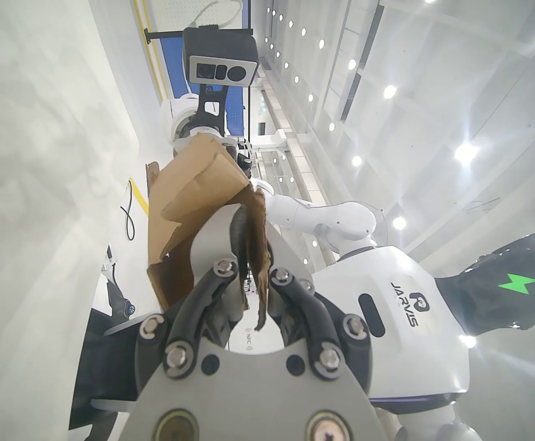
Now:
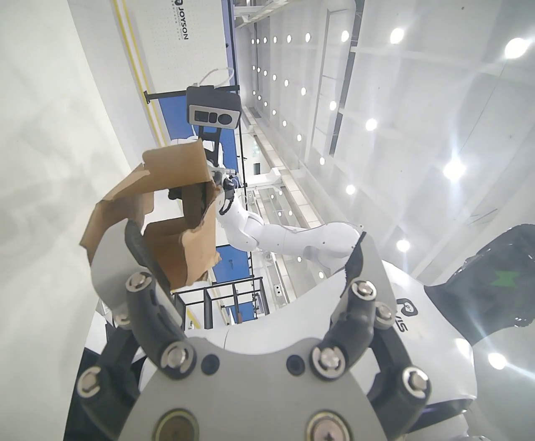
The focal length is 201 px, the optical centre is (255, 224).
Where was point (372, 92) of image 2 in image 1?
[397, 54]
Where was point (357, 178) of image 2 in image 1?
[364, 149]
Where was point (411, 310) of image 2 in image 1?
[423, 305]
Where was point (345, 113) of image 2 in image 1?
[364, 75]
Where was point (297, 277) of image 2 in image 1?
[291, 244]
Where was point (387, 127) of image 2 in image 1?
[405, 97]
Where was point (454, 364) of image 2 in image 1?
[454, 360]
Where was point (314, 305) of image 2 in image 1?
[323, 288]
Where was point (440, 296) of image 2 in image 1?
[448, 291]
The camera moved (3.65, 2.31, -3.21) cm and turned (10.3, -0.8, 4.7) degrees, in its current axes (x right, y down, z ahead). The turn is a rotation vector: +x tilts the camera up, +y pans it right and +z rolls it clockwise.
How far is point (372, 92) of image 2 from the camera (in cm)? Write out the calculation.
In image 1: (397, 54)
Lens distortion: too large to triangulate
Depth ≈ 415.2 cm
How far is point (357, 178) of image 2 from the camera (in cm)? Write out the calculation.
In image 1: (364, 149)
Lens distortion: small
Corrected for the turn = (364, 149) rotated by (-10.3, 0.8, -4.7) degrees = (357, 179)
Shift in y = 179 − 178 = 1 px, too small to triangulate
Depth ≈ 497.4 cm
